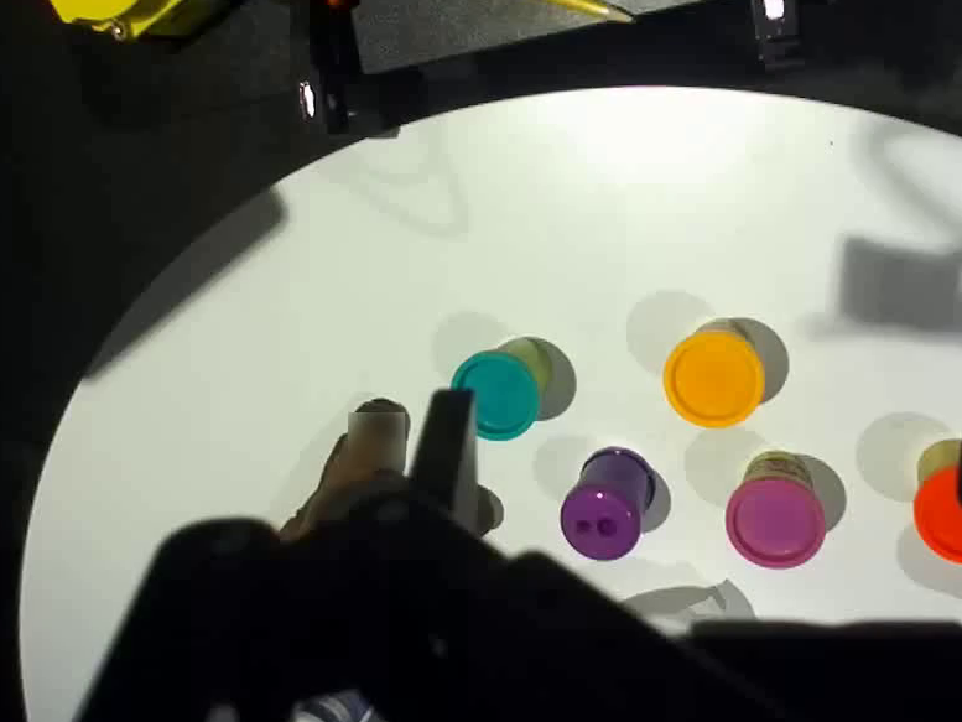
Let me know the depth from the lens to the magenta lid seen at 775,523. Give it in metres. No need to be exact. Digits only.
0.48

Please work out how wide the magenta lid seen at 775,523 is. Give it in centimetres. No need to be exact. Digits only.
5

